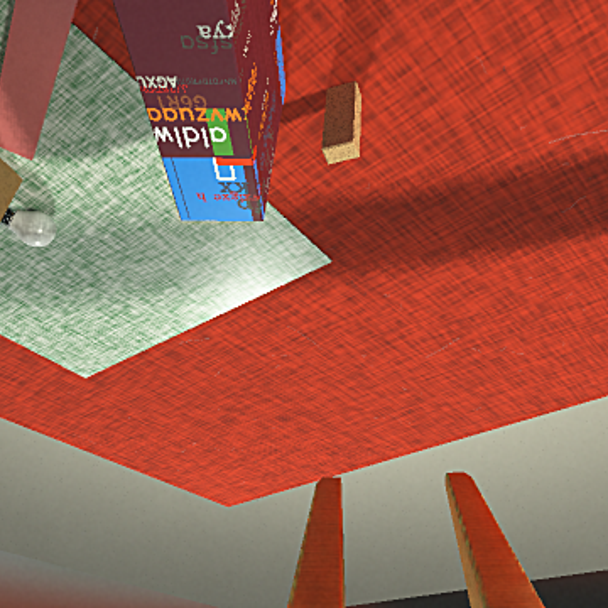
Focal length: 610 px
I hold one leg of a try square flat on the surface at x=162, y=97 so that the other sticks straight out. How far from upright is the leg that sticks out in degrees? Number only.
0
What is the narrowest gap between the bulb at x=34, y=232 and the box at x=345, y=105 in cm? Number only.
21.2
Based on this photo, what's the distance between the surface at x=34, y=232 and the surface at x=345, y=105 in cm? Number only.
23.0
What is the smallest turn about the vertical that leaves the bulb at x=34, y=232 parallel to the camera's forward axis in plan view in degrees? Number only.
61
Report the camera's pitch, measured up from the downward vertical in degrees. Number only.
52
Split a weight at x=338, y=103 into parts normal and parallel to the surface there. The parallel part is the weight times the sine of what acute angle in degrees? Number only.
90
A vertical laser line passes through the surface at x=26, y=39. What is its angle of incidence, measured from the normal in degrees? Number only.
0
